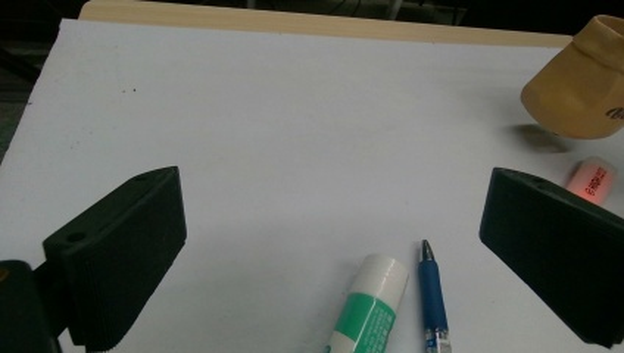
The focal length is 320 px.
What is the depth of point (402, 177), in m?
0.244
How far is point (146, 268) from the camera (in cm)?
7.1
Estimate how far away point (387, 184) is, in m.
0.236
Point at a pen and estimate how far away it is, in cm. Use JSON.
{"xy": [434, 312], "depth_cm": 17.2}
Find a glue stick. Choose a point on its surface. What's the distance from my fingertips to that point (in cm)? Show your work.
Where the fingertips would meet: at (340, 182), depth ~ 11.2 cm
Glue stick: at (365, 322), depth ~ 14.7 cm
Ahead = object depth - fingertip depth = 14.7 - 11.2 = 3.5 cm
Right of the fingertips ~ 1.5 cm
Down from the fingertips ~ 6.6 cm
Total distance = sqrt(ahead**2 + right**2 + down**2) = sqrt(3.5**2 + 1.5**2 + 6.6**2) = 7.6 cm
